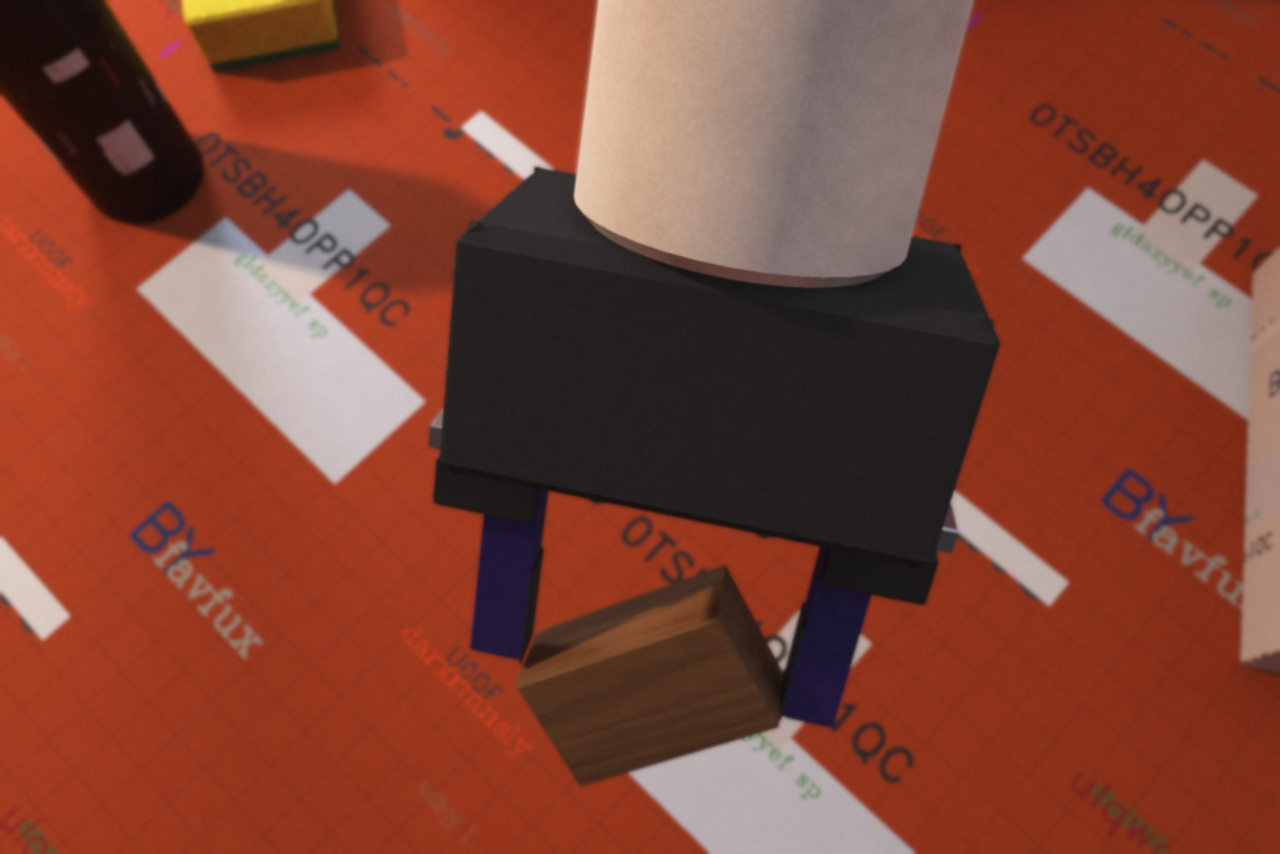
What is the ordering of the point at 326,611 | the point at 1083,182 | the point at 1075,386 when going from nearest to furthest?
the point at 326,611, the point at 1075,386, the point at 1083,182

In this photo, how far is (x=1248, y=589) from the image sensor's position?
1.567 ft

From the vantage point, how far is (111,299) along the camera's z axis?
1.794 ft

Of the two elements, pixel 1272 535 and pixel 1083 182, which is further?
pixel 1083 182

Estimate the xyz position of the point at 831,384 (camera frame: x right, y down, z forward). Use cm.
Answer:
(3.4, -0.8, 19.9)

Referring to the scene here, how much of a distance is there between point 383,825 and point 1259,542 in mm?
389

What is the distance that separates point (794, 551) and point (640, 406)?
30.0 cm

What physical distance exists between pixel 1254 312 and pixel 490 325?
1.510 feet

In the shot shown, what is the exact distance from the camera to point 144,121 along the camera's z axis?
20.22 inches

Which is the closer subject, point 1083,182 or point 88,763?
point 88,763

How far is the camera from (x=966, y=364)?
19.4 cm

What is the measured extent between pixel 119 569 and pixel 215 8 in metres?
0.287

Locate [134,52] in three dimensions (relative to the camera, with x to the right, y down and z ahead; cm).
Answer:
(-22.9, -16.9, 50.1)

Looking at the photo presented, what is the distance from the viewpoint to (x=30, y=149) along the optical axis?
58.2 centimetres

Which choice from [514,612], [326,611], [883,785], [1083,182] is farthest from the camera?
[1083,182]

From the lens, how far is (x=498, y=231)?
0.653ft

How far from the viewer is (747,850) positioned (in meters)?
0.446

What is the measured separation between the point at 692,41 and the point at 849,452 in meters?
0.078

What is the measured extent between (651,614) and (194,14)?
459 mm

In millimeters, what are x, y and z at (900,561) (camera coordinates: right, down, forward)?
(51, 26, 215)

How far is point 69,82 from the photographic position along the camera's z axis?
469 mm

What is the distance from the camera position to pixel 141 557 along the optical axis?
1.629ft
